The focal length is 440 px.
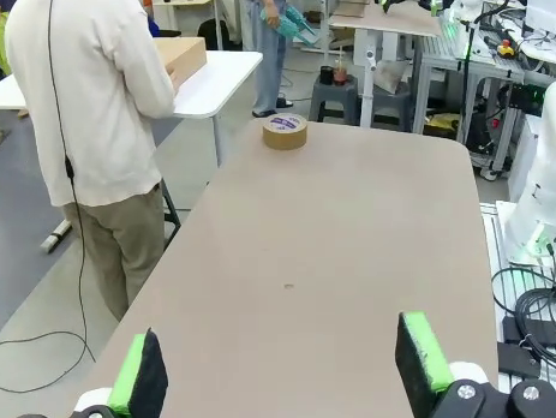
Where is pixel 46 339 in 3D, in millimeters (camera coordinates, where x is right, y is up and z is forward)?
(-958, -552, 1582)

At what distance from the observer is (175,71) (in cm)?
137.7

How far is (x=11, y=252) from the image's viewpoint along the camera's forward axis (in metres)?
1.979

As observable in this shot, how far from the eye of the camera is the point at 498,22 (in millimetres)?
2528

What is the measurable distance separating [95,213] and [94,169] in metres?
0.148

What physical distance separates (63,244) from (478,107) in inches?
104.10

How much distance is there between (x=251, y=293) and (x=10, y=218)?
2129 mm

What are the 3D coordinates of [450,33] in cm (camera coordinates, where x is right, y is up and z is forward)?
(114.8, 113.4, 253.6)

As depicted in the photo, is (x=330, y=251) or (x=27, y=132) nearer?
(x=330, y=251)

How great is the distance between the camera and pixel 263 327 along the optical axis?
651 mm

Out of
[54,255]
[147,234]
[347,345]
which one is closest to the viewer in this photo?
[347,345]

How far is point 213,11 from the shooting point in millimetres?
3636

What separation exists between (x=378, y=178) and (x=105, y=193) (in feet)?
2.201

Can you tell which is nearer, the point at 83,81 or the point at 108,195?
the point at 83,81

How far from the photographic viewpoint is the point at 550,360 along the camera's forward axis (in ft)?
2.308

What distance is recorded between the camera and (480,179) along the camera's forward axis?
2.672m

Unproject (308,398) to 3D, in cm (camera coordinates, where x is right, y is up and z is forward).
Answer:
(4.5, -25.8, 55.7)

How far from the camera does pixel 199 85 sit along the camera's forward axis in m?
1.413

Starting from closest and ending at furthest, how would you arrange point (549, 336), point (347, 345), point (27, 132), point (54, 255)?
point (347, 345) < point (549, 336) < point (54, 255) < point (27, 132)

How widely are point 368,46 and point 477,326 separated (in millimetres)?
2029

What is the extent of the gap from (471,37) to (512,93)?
0.396 m

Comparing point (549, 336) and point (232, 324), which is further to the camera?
point (549, 336)

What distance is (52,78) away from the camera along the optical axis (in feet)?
2.902
